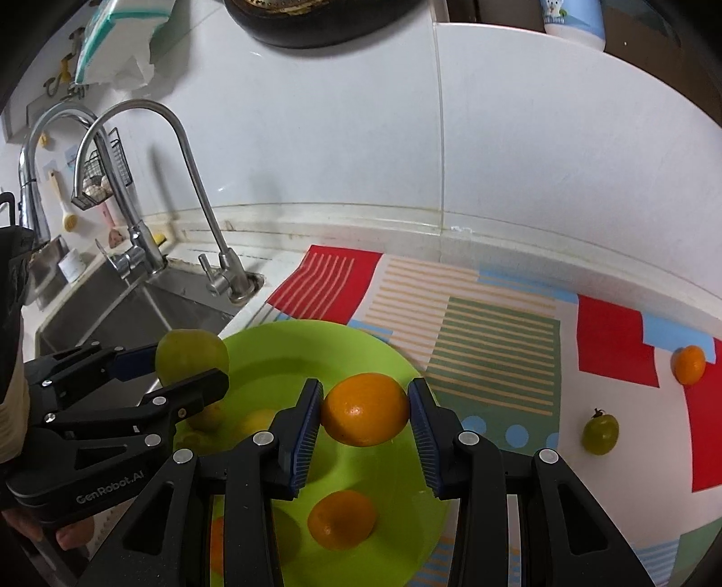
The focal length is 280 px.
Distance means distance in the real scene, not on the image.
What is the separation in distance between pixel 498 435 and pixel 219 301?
1.100 ft

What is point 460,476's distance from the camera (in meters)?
0.06

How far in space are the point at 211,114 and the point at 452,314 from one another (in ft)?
1.27

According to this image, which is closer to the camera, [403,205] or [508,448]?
[508,448]

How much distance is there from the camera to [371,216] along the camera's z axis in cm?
28.9

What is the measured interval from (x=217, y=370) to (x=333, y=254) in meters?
0.20

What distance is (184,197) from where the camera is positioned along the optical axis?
399 mm

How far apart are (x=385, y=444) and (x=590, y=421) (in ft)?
0.46

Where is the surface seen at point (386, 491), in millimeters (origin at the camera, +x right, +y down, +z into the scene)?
(12, 100, 131)

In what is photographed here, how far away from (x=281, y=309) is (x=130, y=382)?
0.23 m

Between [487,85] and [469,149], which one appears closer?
[487,85]

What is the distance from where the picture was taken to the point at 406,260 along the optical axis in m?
0.28

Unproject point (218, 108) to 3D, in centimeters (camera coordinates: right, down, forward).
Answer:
(-19.0, -26.2, 25.1)

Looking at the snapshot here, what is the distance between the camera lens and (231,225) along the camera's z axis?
37.4cm

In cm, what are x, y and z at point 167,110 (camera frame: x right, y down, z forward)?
(-18.2, -18.4, 15.5)

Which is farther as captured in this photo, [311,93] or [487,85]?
[311,93]

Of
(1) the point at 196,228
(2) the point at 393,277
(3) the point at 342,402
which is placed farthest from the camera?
(1) the point at 196,228

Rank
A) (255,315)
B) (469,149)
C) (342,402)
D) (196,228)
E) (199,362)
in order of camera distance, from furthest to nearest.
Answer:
(196,228) > (255,315) > (469,149) > (199,362) > (342,402)

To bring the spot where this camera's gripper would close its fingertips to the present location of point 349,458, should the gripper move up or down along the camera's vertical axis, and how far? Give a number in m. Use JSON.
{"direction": "down", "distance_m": 0.054}

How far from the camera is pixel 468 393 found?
181 mm

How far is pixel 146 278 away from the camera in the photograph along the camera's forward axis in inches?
16.41

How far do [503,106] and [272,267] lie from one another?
0.31 meters

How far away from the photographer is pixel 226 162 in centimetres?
31.2

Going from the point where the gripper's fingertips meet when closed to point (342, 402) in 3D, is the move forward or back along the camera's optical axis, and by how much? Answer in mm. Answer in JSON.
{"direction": "back", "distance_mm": 25}

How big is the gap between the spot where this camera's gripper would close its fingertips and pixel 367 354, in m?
0.07

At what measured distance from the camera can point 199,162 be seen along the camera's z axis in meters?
0.33

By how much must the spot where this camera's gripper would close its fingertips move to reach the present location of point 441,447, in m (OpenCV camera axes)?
(0.021, 0.003, -0.058)
